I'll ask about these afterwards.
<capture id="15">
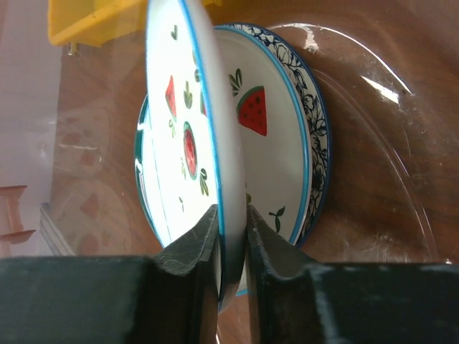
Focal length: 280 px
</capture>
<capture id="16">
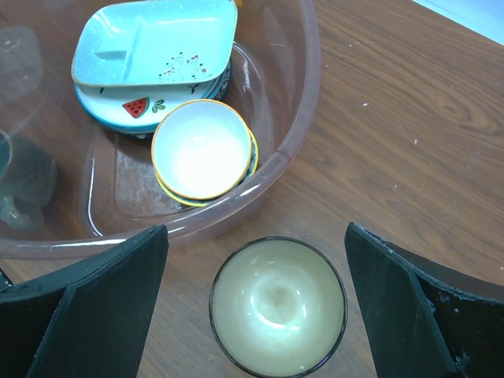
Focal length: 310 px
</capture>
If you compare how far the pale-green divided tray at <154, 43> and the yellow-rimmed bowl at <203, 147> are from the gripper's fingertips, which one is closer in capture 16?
the yellow-rimmed bowl
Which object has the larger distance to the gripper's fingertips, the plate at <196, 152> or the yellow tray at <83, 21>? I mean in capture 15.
the yellow tray
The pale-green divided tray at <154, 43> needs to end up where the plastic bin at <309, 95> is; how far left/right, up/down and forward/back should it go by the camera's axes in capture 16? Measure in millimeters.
182 millimetres to the right, 119 millimetres down, 153 millimetres back
